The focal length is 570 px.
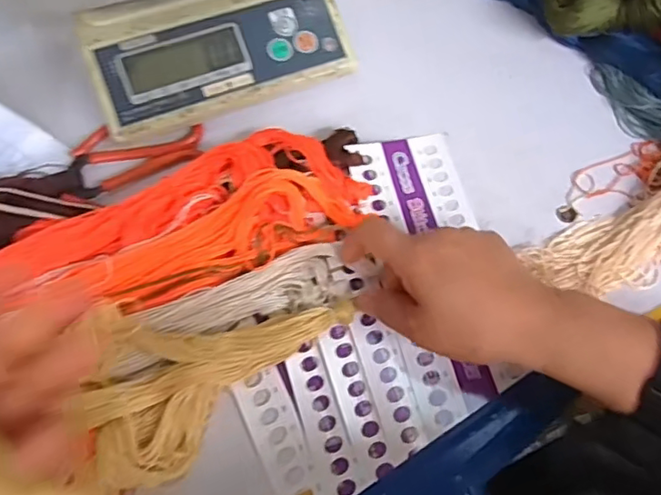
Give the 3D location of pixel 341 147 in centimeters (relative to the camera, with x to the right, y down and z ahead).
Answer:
(1.0, -8.1, 45.3)

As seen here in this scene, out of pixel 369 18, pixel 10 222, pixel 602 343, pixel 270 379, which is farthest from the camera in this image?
pixel 369 18

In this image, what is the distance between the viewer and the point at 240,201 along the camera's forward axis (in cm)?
42.8

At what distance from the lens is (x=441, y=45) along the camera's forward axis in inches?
20.58

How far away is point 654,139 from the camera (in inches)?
17.35

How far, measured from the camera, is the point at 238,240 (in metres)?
0.43

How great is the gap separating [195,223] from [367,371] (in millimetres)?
160

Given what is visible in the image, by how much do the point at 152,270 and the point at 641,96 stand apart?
422 mm

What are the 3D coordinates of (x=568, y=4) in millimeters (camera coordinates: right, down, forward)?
(208, -214, 449)

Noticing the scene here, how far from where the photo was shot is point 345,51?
474mm

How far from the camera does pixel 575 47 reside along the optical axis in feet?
1.58

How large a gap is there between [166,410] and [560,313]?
0.831 ft

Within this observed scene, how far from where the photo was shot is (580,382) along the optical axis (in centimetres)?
31.4

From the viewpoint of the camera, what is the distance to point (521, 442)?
0.38m

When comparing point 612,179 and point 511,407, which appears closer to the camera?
point 511,407

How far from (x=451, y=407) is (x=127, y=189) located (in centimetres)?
29.3

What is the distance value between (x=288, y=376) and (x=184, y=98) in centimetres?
23.1

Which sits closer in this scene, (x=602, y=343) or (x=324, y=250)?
(x=602, y=343)

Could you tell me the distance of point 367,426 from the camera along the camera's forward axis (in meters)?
0.39

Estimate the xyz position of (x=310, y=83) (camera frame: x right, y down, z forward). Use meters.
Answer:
(-0.016, -0.141, 0.477)

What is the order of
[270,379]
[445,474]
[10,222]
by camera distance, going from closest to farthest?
[445,474] < [270,379] < [10,222]

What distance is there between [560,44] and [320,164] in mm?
258

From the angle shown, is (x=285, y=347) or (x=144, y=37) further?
(x=144, y=37)
